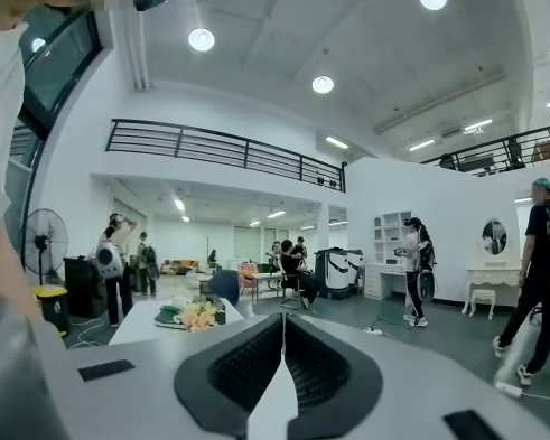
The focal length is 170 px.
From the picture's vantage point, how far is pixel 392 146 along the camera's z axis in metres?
6.885

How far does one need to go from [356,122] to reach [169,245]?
8838mm

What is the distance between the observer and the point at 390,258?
3.334m

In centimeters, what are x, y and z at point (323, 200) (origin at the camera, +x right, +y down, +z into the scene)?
(132.3, -53.3, 452.3)

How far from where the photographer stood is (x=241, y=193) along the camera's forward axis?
3.916 m

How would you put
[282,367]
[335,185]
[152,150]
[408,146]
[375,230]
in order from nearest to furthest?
1. [282,367]
2. [152,150]
3. [375,230]
4. [335,185]
5. [408,146]

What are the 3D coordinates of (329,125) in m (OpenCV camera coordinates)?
(1.812, -3.211, 5.154)

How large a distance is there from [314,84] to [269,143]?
189.9cm

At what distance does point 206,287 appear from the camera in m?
3.192

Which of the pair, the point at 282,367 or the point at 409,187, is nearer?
the point at 282,367

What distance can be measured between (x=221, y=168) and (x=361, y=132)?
5.686m

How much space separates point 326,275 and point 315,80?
4.654 meters

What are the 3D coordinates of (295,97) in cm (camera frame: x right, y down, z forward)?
(57.5, -380.6, 461.5)

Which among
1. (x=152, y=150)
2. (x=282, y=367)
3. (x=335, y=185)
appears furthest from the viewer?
(x=335, y=185)

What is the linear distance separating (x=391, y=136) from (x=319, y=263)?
6.917 metres

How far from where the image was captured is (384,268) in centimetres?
313.2

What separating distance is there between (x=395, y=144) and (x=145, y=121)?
9.624 m

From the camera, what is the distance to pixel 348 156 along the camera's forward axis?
7276mm

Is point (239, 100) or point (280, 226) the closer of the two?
point (239, 100)

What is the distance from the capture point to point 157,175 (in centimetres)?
292.4

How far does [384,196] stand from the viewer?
3685 mm

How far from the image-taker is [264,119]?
4.363 meters

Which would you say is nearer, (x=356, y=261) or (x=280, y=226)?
(x=356, y=261)
